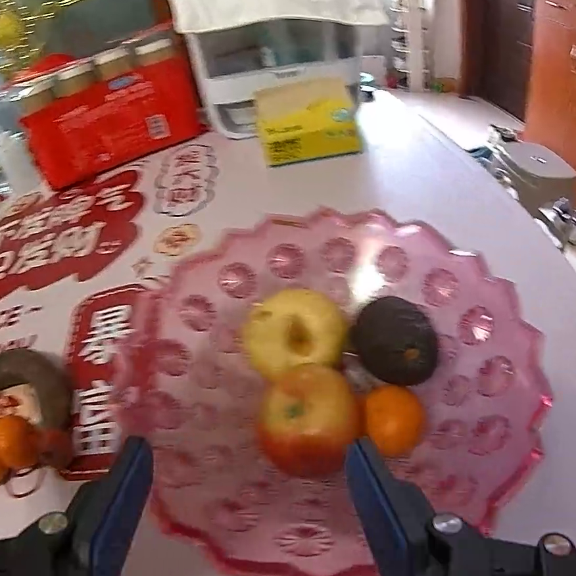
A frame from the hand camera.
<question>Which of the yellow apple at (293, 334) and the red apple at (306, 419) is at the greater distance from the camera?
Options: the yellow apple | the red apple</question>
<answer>the yellow apple</answer>
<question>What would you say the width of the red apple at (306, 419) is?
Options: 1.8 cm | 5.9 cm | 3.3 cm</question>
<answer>5.9 cm</answer>
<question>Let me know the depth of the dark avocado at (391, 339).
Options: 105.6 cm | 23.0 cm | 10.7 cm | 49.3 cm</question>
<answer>23.0 cm</answer>
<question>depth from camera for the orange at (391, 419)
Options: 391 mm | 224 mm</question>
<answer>224 mm</answer>
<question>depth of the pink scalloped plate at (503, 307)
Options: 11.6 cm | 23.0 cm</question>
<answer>23.0 cm</answer>
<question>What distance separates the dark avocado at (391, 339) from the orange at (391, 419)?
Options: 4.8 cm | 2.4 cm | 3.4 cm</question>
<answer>4.8 cm</answer>
